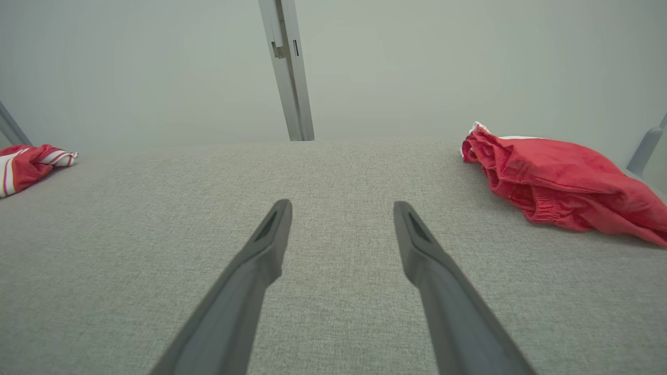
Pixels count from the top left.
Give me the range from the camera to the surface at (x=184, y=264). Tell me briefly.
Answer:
Somewhere near 235 millimeters.
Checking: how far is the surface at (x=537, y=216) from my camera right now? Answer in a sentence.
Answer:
It's 225 millimeters away.
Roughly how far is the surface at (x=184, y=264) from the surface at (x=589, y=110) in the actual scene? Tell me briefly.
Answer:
Around 950 millimeters.
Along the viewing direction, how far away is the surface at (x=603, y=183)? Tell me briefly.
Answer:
About 196 millimeters.
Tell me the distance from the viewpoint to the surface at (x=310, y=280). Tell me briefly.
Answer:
About 208 millimeters.
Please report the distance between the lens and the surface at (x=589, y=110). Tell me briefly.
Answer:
About 647 millimeters from the camera.
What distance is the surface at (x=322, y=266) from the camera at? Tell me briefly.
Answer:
Approximately 218 millimeters.
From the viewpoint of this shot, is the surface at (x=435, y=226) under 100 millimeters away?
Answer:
No.
